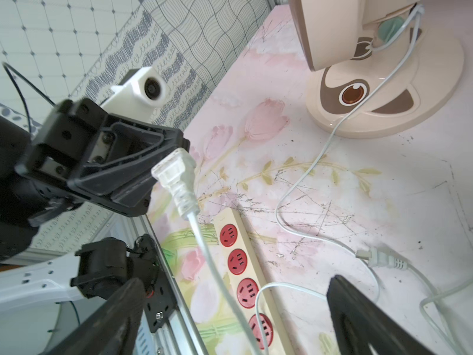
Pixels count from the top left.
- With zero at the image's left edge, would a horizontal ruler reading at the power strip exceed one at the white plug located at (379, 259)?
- No.
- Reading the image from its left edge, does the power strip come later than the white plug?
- No.
